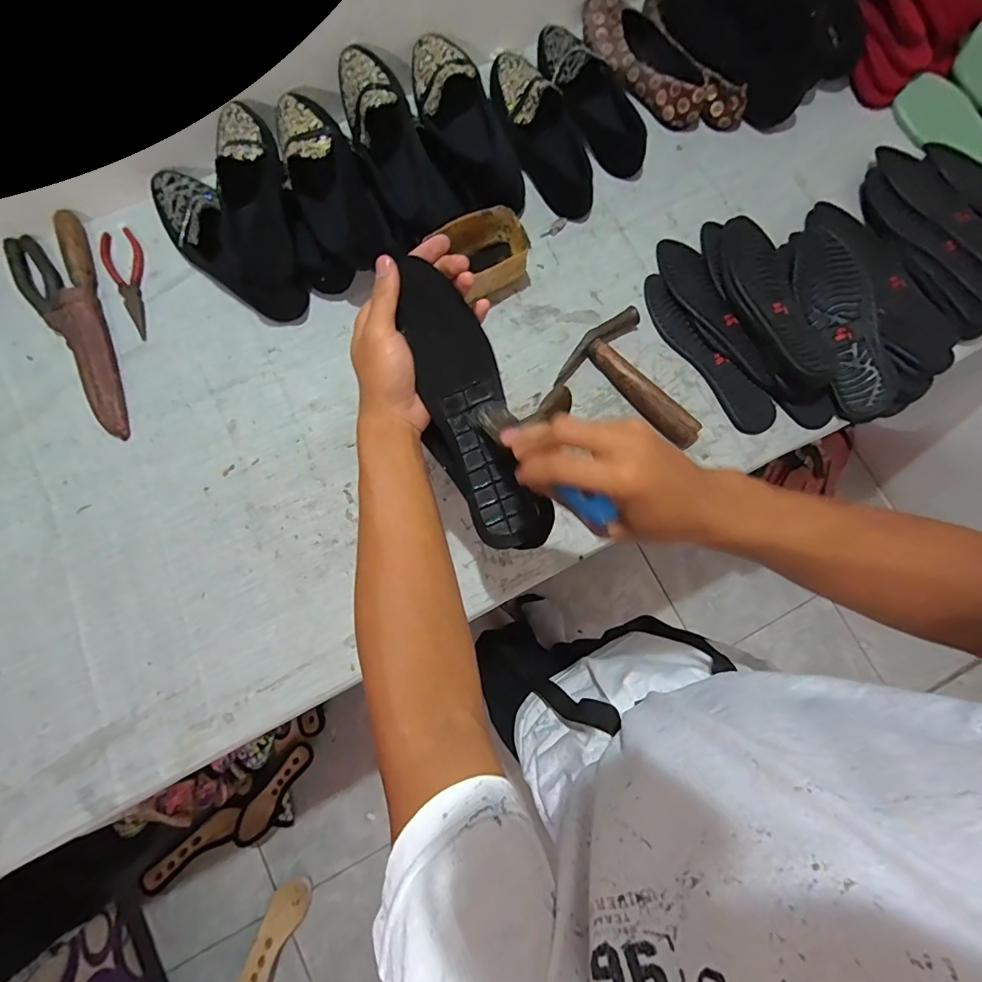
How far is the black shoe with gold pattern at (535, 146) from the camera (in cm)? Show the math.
Edge pixels: (504, 51), (582, 220)
Physical size across the view ≈ 24.9 cm
Size in pixels = √((582 − 504)² + (220 − 51)²) = 186 px
Focal length ≈ 470 px
Distance from the camera = focal length × physical size ÷ size in pixels = 470 × 24.9 ÷ 186 = 62.9 cm
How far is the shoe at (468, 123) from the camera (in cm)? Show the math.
Edge pixels: (436, 33), (515, 212)
Physical size across the view ≈ 24.7 cm
Size in pixels = √((515 − 436)² + (212 − 33)²) = 196 px
Distance from the camera = focal length × physical size ÷ size in pixels = 470 × 24.7 ÷ 196 = 59.2 cm
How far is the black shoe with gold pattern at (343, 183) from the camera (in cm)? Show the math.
Edge pixels: (284, 93), (369, 268)
Physical size across the view ≈ 23.1 cm
Size in pixels = √((369 − 284)² + (268 − 93)²) = 195 px
Distance from the camera = focal length × physical size ÷ size in pixels = 470 × 23.1 ÷ 195 = 55.7 cm
